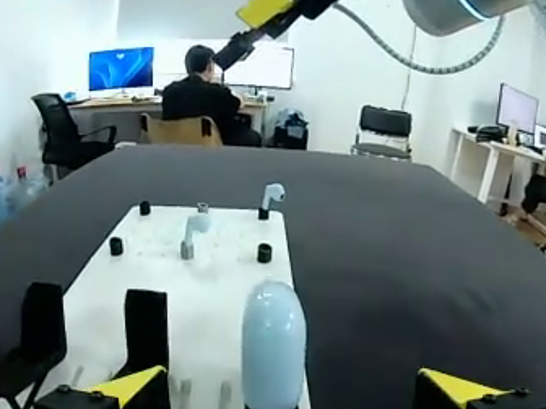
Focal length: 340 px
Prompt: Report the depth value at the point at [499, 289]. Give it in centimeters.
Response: 25.1

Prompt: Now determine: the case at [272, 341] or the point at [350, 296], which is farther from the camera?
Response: point at [350, 296]

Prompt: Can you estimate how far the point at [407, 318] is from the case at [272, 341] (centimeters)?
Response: 14.3

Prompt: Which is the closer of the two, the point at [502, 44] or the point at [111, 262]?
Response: point at [111, 262]

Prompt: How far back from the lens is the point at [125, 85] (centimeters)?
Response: 259.5

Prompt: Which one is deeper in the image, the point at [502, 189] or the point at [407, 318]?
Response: point at [502, 189]

